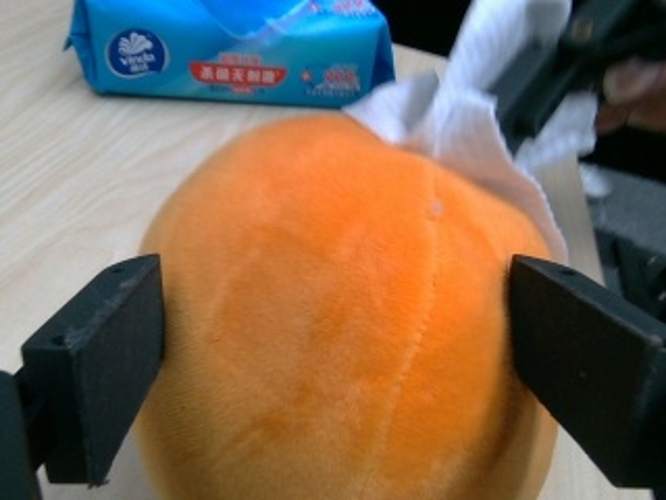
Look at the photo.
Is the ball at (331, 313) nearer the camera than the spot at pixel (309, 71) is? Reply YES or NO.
YES

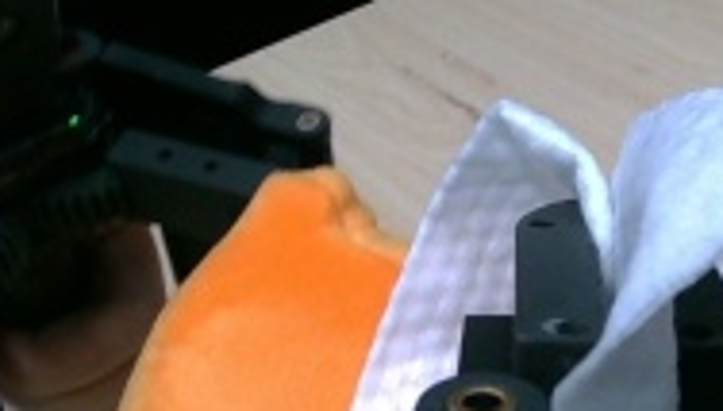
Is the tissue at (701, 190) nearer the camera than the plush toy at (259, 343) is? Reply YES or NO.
YES

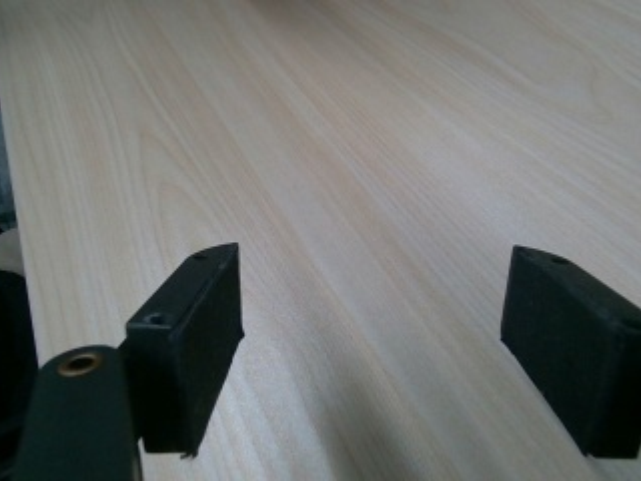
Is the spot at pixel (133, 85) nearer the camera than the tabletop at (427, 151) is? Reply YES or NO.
NO

